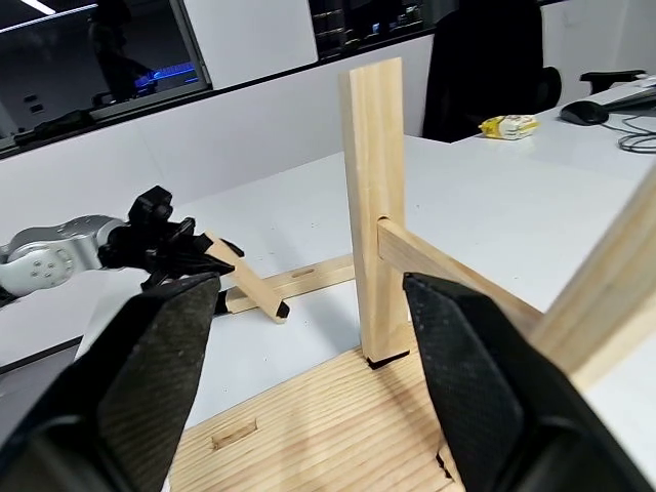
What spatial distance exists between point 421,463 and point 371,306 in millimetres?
99

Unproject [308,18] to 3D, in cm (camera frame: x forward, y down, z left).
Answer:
(122.6, -96.3, 4.3)

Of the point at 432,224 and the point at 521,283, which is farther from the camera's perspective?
the point at 432,224

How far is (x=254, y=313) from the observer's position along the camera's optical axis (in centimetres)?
37.7

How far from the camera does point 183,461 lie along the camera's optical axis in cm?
22.6

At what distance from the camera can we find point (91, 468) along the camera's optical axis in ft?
0.178

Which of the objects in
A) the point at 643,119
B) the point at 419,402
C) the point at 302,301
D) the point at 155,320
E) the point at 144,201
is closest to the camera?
the point at 155,320

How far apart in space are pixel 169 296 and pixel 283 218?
51.7cm

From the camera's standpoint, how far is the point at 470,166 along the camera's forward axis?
23.43 inches

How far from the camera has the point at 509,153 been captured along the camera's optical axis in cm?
60.6

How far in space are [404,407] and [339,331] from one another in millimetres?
113

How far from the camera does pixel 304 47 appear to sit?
126.9cm

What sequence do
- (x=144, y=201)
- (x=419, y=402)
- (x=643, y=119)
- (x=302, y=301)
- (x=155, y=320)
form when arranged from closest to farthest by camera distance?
(x=155, y=320) → (x=419, y=402) → (x=144, y=201) → (x=302, y=301) → (x=643, y=119)

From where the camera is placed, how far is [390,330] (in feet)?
0.764

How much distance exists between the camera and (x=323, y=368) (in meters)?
0.266

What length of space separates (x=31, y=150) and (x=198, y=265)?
130.7 cm

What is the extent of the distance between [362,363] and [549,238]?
0.285 meters

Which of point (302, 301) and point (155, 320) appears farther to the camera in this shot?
point (302, 301)

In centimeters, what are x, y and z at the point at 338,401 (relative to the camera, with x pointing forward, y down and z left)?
(23.7, 10.5, -1.5)

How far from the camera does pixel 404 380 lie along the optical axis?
23.7cm

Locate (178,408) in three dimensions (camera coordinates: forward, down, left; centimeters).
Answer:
(7.6, 3.5, 3.4)

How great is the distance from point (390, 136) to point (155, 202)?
242 mm
